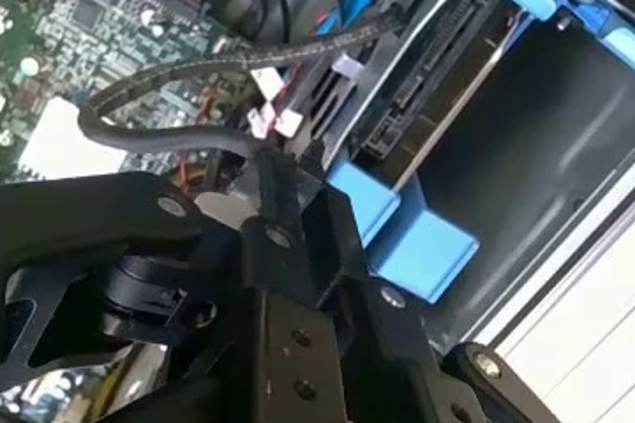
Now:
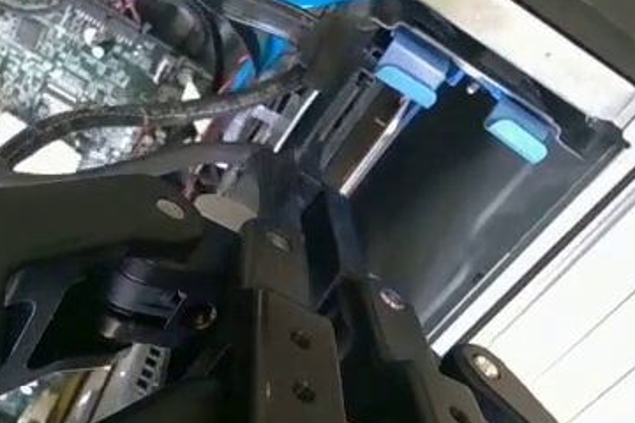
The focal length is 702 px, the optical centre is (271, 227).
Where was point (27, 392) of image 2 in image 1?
[58, 396]
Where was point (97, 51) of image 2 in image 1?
[156, 31]
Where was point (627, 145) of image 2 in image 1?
out of view
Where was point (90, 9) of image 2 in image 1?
out of view
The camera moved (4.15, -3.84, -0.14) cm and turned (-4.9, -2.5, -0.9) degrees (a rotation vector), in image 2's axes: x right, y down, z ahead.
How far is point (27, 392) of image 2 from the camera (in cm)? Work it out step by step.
Same point in image 1: (58, 396)
Lens distortion: small
Without the rotation = (58, 396) rotated by (4.9, 2.5, 0.9) degrees = (92, 329)
Disparity in x = 92 - 27 = 65 px
Pixels from centre = 92 - 271 = -179 px
Depth = (focal length * move right - pixels from centre * move ahead) / disparity = (702 * 4.15 - (-179) * (-0.14)) / 65 = (2913.3 - 25.06) / 65 = 2888.24 / 65 = 44.4 cm
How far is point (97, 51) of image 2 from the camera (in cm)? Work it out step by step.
Same point in image 1: (156, 31)
Lens distortion: small
Without the rotation = (156, 31) rotated by (4.9, 2.5, 0.9) degrees = (188, -36)
Disparity in x = 188 - 97 = 91 px
Pixels from centre = 188 - 271 = -83 px
Depth = (focal length * move right - pixels from centre * move ahead) / disparity = (702 * 4.15 - (-83) * (-0.14)) / 91 = (2913.3 - 11.62) / 91 = 2901.68 / 91 = 31.9 cm
